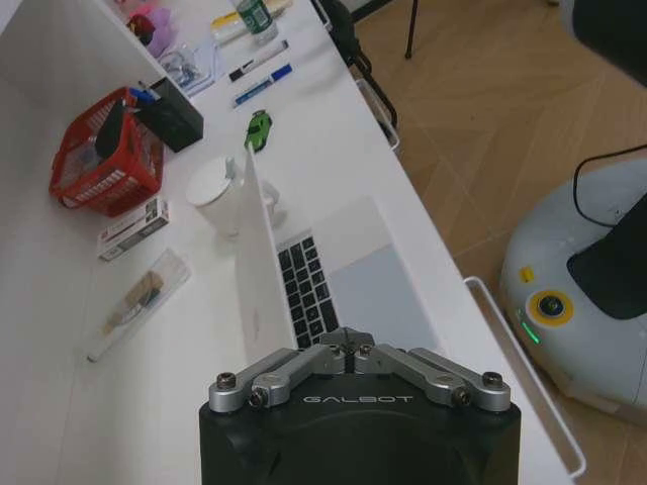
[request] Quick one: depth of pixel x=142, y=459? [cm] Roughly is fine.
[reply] Approximately 48 cm.
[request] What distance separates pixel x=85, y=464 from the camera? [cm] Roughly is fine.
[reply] Approximately 51 cm.
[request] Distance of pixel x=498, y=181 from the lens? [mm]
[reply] Approximately 1307 mm.
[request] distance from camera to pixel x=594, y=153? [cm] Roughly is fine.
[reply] Approximately 122 cm.
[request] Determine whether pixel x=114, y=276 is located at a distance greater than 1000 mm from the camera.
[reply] No.
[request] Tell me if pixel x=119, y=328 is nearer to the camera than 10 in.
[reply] No.
